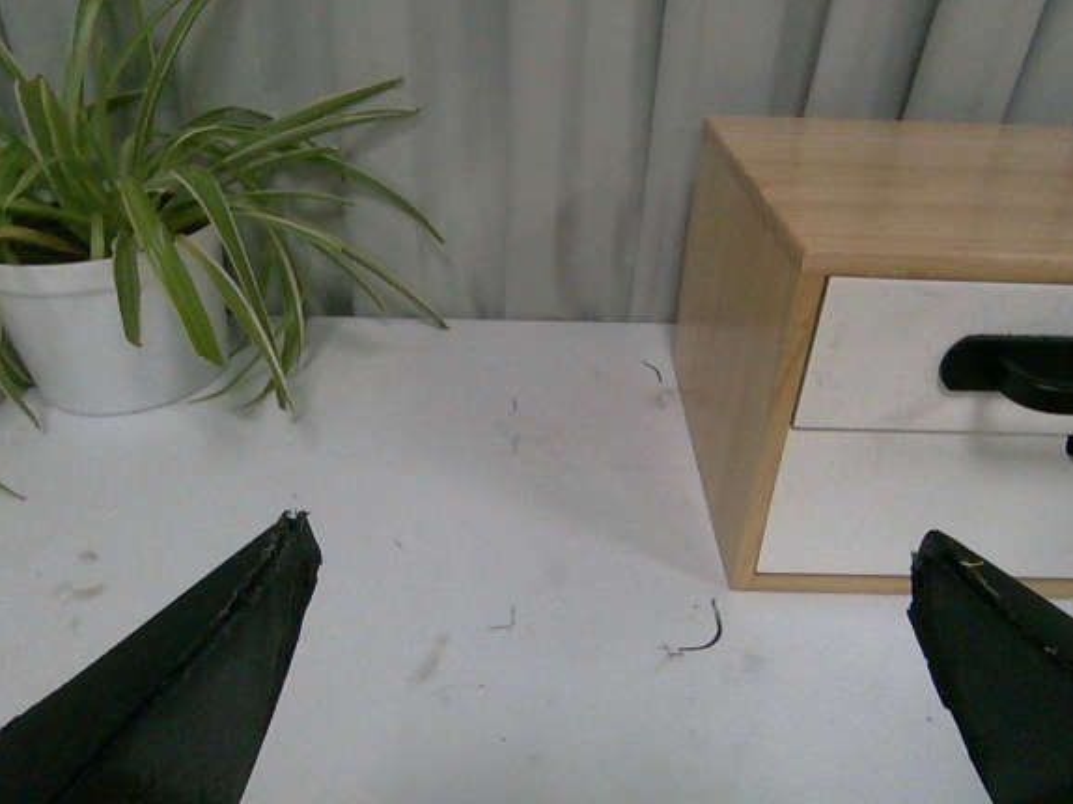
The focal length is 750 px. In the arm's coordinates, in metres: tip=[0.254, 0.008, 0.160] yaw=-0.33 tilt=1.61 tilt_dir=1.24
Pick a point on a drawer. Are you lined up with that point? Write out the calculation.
Drawer: pixel (879, 346)
Spot straight below the gripper: below the image
Offset right in the image ≈ 0.150 m
Offset up in the image ≈ 0.223 m
Image right, in the arm's axes = (cos(yaw), sin(yaw)) = (cos(-0.33), sin(-0.33)) = (0.946, -0.324)
Image up, in the arm's axes = (-sin(yaw), cos(yaw)) = (0.324, 0.946)
Move = offset right × image right + offset up × image up = 0.150 × (0.946, -0.324) + 0.223 × (0.324, 0.946) = (0.214, 0.162) m
Target = tip + move = (0.254, 0.008) + (0.214, 0.162) = (0.468, 0.170) m
Length of the move = √(0.214² + 0.162²) = 0.268 m
Lined up (within 0.02 m)? 0.268 ≥ 0.02, so no
